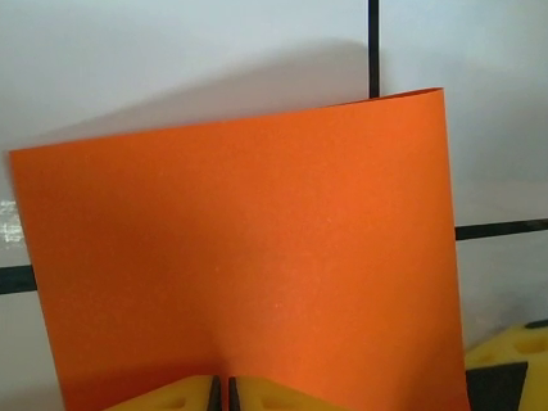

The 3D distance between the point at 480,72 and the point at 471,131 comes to 18mm.
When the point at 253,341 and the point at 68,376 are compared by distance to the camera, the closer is the point at 68,376.
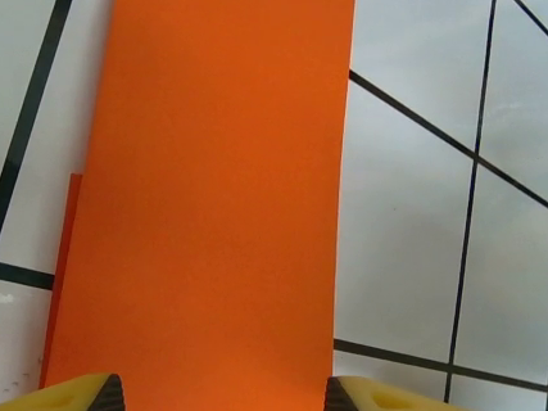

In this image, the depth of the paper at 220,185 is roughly 154mm.
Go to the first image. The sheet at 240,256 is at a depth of 95mm.
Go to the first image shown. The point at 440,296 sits 126mm from the camera.
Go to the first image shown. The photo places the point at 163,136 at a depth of 86mm.
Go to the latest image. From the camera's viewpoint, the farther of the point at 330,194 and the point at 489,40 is the point at 489,40.
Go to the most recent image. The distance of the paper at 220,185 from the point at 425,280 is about 113mm.
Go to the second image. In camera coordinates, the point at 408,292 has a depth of 217mm.
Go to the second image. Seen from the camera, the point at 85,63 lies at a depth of 130mm.
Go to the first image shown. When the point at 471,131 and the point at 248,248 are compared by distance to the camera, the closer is the point at 248,248.
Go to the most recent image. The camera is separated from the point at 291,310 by 171mm.
